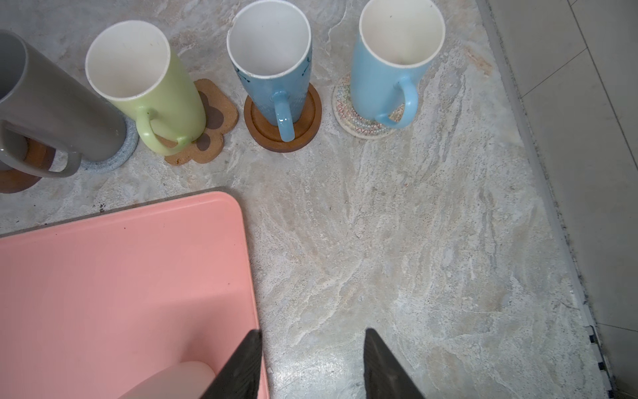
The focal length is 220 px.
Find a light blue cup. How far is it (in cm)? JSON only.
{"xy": [382, 78], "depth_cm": 22.6}
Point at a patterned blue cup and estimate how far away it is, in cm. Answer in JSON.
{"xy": [273, 87], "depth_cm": 21.7}
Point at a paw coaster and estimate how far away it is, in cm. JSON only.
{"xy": [213, 120], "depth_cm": 31.8}
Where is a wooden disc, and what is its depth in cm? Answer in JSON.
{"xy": [303, 132], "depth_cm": 30.9}
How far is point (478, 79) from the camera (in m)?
0.328
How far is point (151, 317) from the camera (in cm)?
28.0
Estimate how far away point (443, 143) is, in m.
0.313
